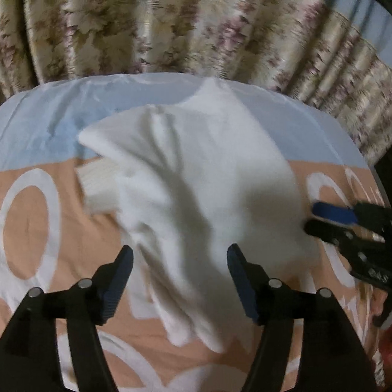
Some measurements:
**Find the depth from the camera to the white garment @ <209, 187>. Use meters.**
0.174 m

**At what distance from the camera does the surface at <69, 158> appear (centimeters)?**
18.5 cm

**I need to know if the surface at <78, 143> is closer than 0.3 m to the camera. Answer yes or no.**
yes

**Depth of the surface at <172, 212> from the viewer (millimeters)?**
151 mm

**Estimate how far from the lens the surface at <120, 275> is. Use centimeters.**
8.6 cm

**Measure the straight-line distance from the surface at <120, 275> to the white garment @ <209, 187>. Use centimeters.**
11.4 cm

